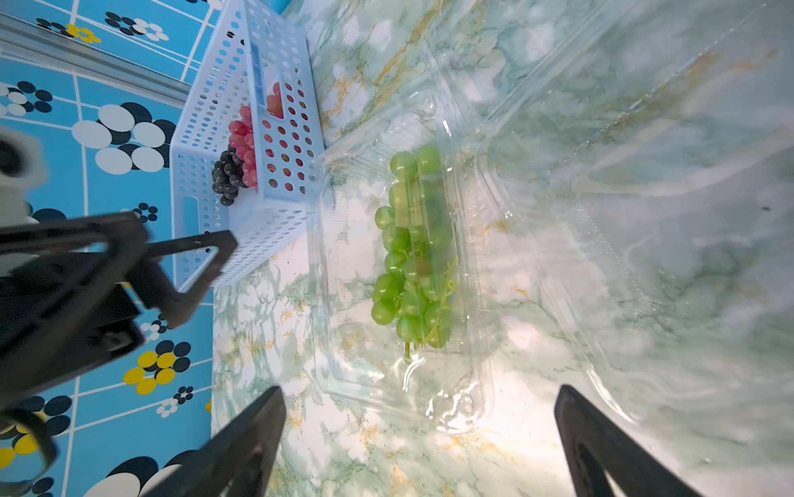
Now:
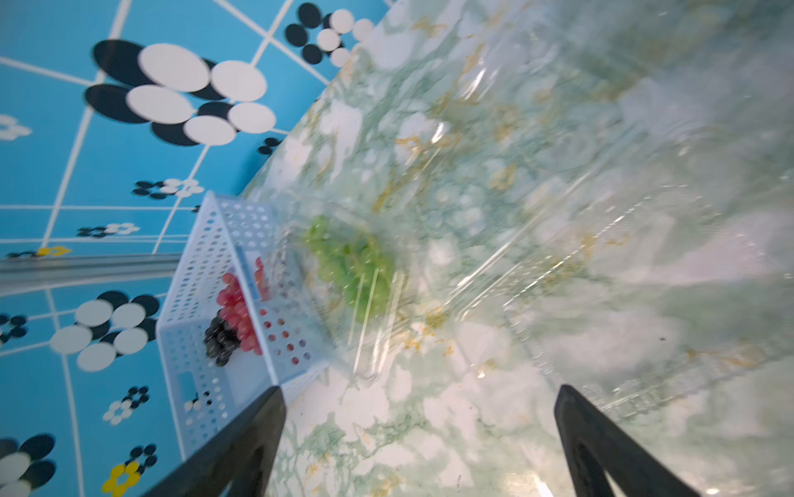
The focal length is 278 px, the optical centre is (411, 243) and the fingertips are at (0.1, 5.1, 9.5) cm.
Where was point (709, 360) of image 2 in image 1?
out of view
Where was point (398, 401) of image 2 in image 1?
[384, 258]
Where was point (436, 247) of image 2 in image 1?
[475, 80]
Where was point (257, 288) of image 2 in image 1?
[267, 111]
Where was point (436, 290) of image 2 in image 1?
[463, 133]
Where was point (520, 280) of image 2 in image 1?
[575, 122]
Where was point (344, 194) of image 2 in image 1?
[383, 16]
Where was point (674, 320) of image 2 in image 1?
out of view
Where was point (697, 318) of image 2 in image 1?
out of view
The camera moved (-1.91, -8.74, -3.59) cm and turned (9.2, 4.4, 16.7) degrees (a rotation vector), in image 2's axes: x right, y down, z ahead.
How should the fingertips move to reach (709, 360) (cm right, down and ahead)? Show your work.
Match in image 1: out of view, so can't triangulate
Estimated depth ≈ 15.6 cm
Right of the camera ≈ 16.8 cm
Down from the camera ≈ 6.2 cm
Offset = (right, down, depth) - fingertips = (16.8, 6.2, 15.6) - (0.1, 5.1, 9.5) = (16.7, 1.1, 6.1) cm
Between the fingers? no
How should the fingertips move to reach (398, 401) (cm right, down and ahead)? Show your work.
Match in image 1: (384, 258)
Lens distortion: small, but non-square pixels can throw off triangulation
Estimated depth ≈ 27.9 cm
Right of the camera ≈ -1.4 cm
Down from the camera ≈ 14.8 cm
Offset = (right, down, depth) - fingertips = (-1.4, 14.8, 27.9) - (0.1, 5.1, 9.5) = (-1.5, 9.7, 18.4) cm
Between the fingers? no
